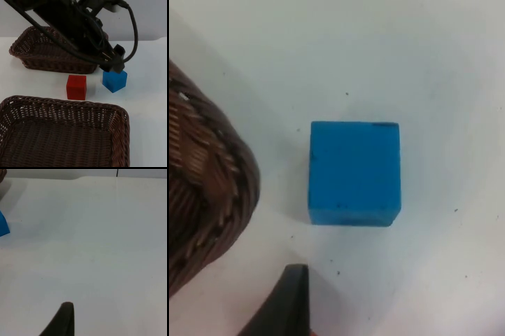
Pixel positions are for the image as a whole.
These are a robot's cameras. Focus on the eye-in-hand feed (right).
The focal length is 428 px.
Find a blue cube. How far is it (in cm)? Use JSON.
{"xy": [354, 174], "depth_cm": 22.4}
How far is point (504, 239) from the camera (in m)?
0.258
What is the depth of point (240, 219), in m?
0.200
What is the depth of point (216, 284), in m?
0.258
